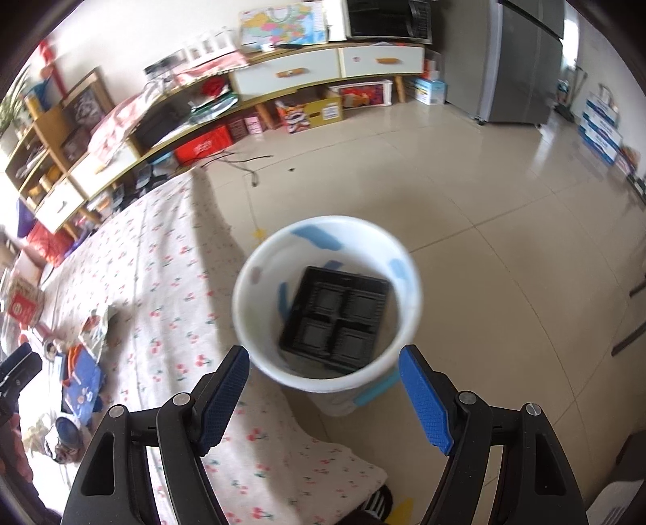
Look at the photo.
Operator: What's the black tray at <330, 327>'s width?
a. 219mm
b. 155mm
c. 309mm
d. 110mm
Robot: d
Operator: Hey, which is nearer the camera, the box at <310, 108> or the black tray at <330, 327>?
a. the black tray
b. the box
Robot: a
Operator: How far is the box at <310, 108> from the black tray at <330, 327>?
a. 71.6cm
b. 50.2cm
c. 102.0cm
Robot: c
